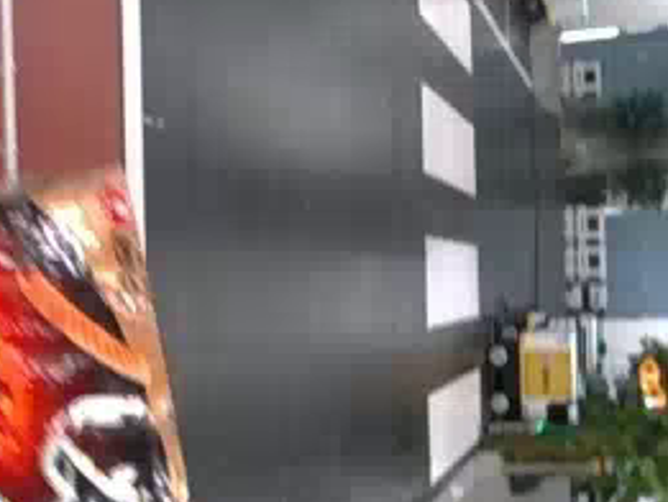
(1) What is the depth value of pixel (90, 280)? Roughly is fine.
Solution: 30cm
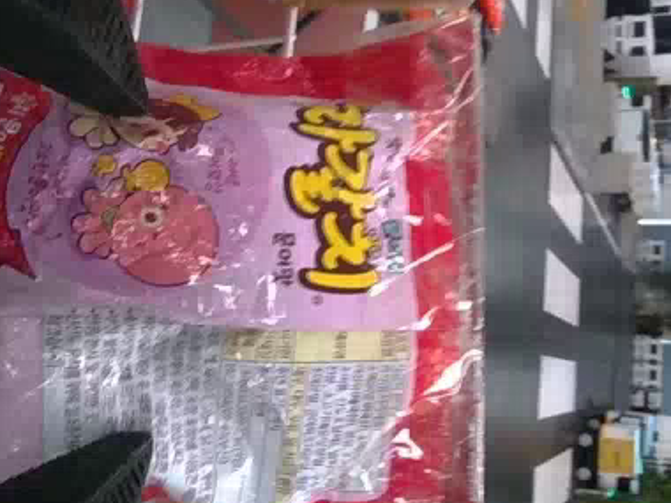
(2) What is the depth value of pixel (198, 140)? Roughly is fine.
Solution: 20cm
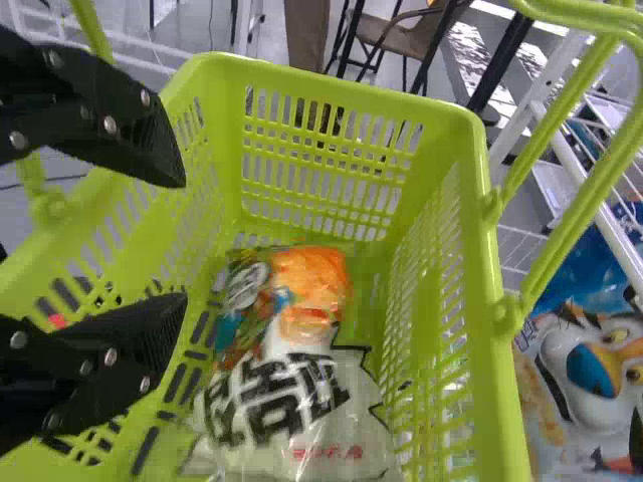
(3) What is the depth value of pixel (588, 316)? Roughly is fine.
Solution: 41cm
